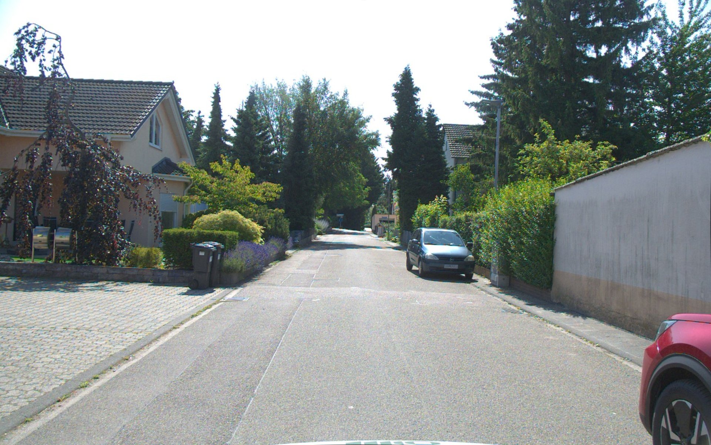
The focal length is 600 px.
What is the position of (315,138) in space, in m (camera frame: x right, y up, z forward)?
(-3.19, 5.36, 41.79)

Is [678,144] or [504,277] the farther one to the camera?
[504,277]

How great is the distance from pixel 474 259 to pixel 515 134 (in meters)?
16.3

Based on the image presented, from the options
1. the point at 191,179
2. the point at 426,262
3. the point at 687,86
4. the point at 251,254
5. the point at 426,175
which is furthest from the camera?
the point at 426,175

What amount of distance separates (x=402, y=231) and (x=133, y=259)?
1252 inches

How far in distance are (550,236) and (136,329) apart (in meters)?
8.55

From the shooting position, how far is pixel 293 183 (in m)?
39.4

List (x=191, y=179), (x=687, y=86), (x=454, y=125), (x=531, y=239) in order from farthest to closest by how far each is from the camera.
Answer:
(x=454, y=125) > (x=687, y=86) > (x=191, y=179) > (x=531, y=239)

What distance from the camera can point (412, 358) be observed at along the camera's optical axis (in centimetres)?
680

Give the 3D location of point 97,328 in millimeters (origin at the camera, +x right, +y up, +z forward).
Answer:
(-3582, -1418, 8112)

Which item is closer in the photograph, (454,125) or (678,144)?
(678,144)

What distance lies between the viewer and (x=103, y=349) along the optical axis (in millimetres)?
6902

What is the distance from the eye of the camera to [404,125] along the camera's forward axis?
148ft

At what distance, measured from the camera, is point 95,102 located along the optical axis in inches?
887

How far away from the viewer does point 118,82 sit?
24.4 m

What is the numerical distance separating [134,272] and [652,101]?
28.2 m

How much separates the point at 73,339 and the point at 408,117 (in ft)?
130

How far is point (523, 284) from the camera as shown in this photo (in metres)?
14.9

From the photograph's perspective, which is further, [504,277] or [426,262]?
[426,262]

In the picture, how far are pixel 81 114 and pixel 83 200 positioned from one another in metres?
8.14

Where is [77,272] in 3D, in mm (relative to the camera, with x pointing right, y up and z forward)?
(-6617, -1194, 13947)

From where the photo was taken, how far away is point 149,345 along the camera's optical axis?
730cm

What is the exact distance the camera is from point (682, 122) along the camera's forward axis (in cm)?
2887
